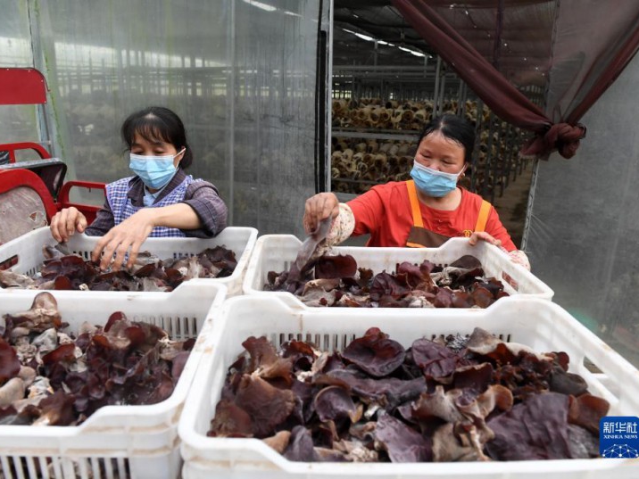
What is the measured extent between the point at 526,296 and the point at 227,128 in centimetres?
401

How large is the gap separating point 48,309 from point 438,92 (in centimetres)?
683

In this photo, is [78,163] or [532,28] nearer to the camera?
[532,28]

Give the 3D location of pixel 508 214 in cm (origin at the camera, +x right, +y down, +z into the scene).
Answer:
(371, -49, 965)

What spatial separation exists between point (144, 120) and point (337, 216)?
1.12 meters

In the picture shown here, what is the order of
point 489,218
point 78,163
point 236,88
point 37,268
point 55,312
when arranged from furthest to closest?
point 78,163, point 236,88, point 489,218, point 37,268, point 55,312

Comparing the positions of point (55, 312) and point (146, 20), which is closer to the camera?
point (55, 312)

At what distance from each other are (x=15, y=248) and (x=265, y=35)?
332cm

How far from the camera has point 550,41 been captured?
3700mm

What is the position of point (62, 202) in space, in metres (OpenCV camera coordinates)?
(-1.79, -0.26, 3.33)

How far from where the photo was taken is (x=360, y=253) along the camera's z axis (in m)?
2.07

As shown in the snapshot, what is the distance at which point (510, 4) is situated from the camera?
3.65 m

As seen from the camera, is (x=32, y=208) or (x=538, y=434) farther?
(x=32, y=208)

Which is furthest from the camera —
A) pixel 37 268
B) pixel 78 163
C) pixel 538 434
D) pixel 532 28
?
pixel 78 163

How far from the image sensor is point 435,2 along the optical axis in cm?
374

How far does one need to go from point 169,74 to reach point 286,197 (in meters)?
1.81

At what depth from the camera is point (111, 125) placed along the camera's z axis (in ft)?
17.7

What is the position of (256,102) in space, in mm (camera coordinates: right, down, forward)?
(-620, -1351, 4745)

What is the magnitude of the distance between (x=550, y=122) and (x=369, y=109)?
405 centimetres

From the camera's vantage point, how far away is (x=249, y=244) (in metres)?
1.98

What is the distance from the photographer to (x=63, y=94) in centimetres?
548

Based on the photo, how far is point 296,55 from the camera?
439 cm

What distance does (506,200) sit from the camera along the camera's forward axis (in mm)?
10855
